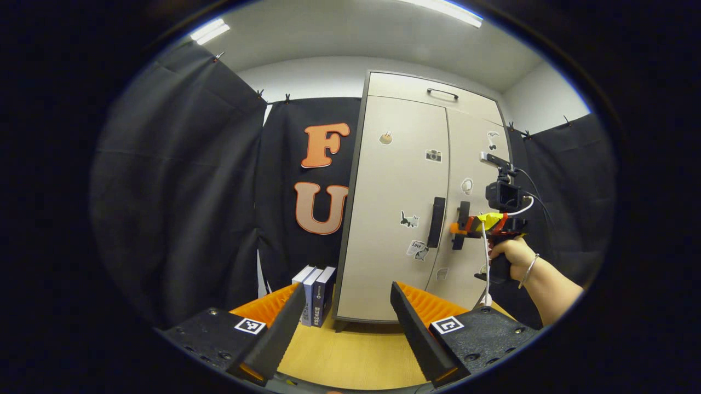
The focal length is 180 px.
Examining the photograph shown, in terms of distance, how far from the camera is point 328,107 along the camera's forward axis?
976 millimetres

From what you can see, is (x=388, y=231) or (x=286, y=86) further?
(x=286, y=86)

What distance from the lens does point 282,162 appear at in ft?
3.311

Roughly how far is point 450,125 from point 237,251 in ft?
3.850

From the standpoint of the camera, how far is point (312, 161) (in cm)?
96.1

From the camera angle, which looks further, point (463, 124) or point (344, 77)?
point (344, 77)

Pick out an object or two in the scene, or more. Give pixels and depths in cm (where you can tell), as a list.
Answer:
- shoe cabinet (399, 164): 44.3 cm
- wooden worktop (350, 355)

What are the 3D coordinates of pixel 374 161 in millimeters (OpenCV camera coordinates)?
(67, -116, 450)

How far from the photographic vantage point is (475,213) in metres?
0.409

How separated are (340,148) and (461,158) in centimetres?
66.7

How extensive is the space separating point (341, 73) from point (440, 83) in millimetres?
1099

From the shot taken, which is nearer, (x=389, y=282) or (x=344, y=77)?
(x=389, y=282)

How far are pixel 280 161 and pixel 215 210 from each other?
0.528m

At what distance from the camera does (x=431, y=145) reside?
1.429ft

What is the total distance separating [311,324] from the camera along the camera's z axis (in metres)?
0.500

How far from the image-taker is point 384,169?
0.447m

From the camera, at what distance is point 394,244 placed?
0.441 meters

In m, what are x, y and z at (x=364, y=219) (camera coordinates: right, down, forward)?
(0.039, 0.057, 0.449)
